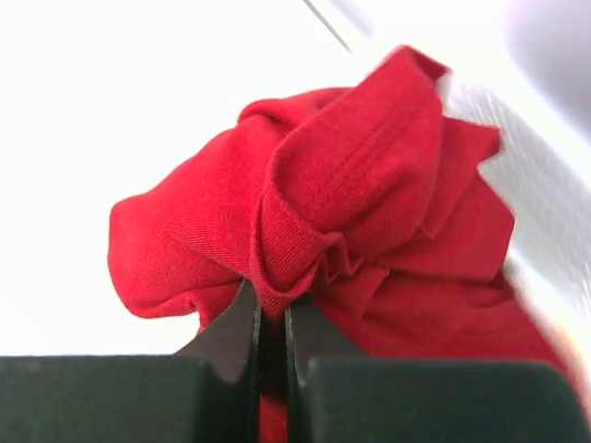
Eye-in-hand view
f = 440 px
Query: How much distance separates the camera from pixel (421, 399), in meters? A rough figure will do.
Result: approx. 0.03 m
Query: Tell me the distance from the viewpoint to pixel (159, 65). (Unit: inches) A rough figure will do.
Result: approx. 19 in
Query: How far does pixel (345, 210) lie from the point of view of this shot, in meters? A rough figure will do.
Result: approx. 0.12 m
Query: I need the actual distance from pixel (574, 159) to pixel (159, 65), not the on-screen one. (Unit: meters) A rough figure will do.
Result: approx. 0.41 m
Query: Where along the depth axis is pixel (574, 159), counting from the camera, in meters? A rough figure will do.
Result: approx. 0.27 m
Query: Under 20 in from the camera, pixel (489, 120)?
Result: yes
